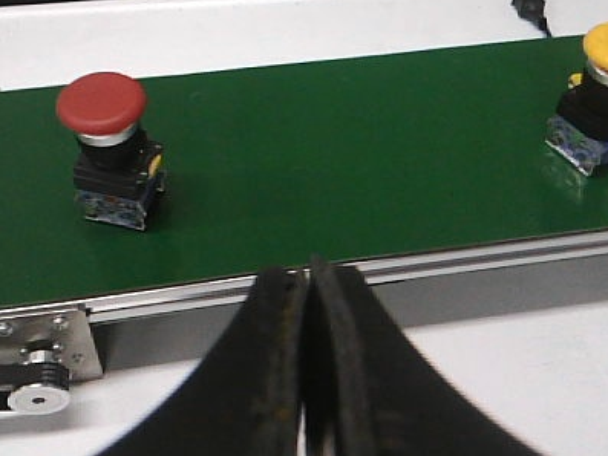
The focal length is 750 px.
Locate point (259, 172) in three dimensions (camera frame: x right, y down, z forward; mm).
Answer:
(-24, -30, 400)

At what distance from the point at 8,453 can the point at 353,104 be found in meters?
0.253

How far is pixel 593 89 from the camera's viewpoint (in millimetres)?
367

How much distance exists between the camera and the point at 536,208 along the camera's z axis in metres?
0.386

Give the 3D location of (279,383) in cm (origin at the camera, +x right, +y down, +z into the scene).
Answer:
(-0.3, 1.7, 8.4)

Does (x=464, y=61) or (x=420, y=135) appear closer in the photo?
(x=420, y=135)

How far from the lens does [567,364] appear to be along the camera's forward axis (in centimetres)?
41.4

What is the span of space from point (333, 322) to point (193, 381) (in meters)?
0.023

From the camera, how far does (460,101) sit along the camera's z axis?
435 mm

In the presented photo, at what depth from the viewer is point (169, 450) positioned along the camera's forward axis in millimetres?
69

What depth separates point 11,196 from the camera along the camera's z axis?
38.7 centimetres

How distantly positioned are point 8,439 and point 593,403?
11.57 inches

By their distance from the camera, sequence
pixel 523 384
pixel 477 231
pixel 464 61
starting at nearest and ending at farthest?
pixel 477 231 < pixel 523 384 < pixel 464 61

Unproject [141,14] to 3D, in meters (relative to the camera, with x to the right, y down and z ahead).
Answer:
(-0.130, -0.170, 0.588)

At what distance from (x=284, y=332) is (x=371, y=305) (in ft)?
0.048

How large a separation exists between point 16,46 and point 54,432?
0.308 m

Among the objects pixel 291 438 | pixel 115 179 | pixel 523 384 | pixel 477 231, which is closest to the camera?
pixel 291 438

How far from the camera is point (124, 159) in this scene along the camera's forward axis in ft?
1.120

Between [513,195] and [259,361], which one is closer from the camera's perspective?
[259,361]

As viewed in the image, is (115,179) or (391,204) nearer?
(115,179)

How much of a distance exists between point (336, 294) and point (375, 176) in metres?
0.294

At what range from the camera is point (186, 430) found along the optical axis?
73 millimetres

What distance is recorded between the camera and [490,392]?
1.327ft
